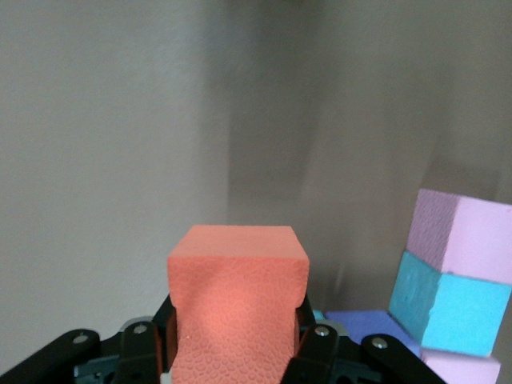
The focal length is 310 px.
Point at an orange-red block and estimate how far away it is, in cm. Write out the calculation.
Pixel: (238, 278)
Edges: (174, 304), (300, 304)
Span in the image = 300 - 174 = 126 px
Real span ~ 5.4 cm
Depth = focal length * real span / span in the image = 310 * 5.4 / 126 = 13.3 cm
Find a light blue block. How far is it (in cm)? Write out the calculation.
Pixel: (452, 312)
Edges: (432, 348), (456, 276)
Span in the image = sqrt((456 - 432)**2 + (348 - 276)**2) = 76 px
Real span ~ 6.1 cm
Depth = focal length * real span / span in the image = 310 * 6.1 / 76 = 24.9 cm
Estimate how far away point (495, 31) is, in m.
0.269
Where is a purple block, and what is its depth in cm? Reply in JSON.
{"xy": [362, 323], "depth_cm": 27.5}
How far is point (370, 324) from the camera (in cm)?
27.3
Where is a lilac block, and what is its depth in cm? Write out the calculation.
Pixel: (461, 234)
Edges: (457, 274), (471, 197)
Span in the image = sqrt((471 - 457)**2 + (274 - 197)**2) = 78 px
Real span ~ 6.0 cm
Depth = focal length * real span / span in the image = 310 * 6.0 / 78 = 23.8 cm
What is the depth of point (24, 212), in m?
0.253
